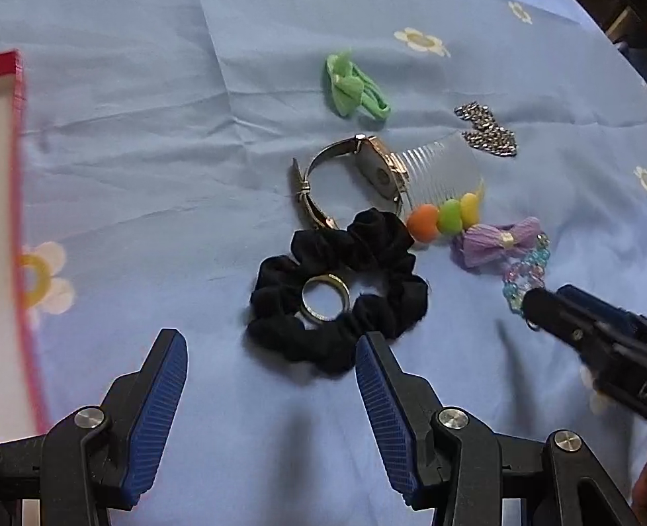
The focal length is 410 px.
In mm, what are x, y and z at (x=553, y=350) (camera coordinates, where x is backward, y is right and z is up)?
(-215, 140, -54)

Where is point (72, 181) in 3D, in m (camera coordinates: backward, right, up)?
(-0.165, -0.119, 0.038)

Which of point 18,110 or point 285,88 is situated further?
point 285,88

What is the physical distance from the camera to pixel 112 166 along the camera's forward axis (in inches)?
6.92

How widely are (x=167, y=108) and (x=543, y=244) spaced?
0.250 meters

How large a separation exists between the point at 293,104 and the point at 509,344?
0.610ft

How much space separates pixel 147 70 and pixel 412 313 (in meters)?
0.199

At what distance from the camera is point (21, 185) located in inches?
6.05

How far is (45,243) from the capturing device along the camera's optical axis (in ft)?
0.488

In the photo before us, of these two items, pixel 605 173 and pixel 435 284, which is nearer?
pixel 435 284

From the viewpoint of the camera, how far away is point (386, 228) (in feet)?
0.597

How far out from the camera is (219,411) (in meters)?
0.147

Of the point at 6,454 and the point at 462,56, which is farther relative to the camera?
the point at 462,56

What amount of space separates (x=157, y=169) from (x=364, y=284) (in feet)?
0.375

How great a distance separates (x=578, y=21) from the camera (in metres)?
0.576

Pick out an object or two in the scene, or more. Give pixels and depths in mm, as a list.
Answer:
- black scrunchie [339,290]: 188 mm
- red-rimmed tray [10,171]: 153 mm
- wristwatch [355,171]: 226 mm

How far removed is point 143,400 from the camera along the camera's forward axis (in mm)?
82

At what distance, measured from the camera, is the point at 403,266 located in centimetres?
18.7
